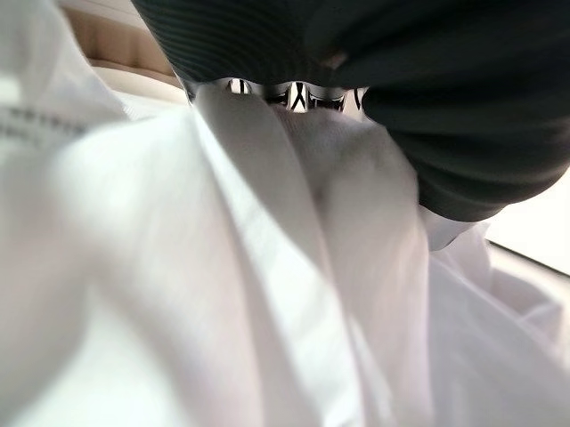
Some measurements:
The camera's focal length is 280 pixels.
How far away from the viewer does pixel 216,294 sit? (Unit: cm)
9.8
Pixel 141,375 is less than 6 centimetres from camera, true? Write 1 for yes and 0 for no.
0
If you measured from the camera, would pixel 300,332 or pixel 492,93 be closer?
pixel 492,93
What depth does the camera see pixel 66,392 at? (Unit: cm)
8.7
What depth does the camera see pixel 247,44 at? (Unit: cm)
7.3
